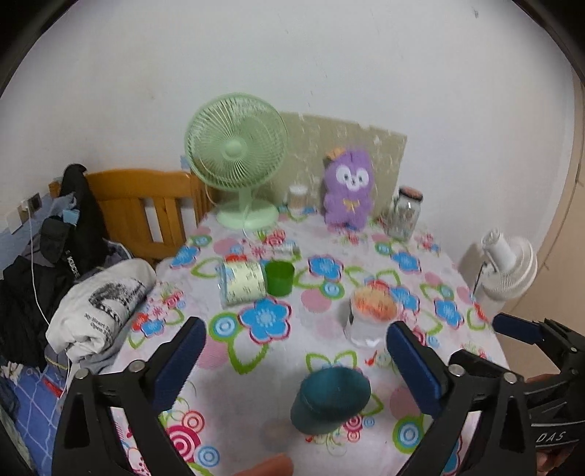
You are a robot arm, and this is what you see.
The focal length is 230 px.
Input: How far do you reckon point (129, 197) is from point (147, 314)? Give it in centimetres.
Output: 56.0 cm
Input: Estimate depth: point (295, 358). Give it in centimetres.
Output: 29.4 cm
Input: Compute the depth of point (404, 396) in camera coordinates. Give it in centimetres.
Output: 24.5 cm
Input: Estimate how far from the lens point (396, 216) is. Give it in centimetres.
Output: 55.8 cm
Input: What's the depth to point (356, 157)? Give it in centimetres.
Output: 56.4 cm
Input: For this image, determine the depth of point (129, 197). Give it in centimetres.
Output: 63.2 cm
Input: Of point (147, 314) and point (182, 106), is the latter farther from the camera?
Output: yes
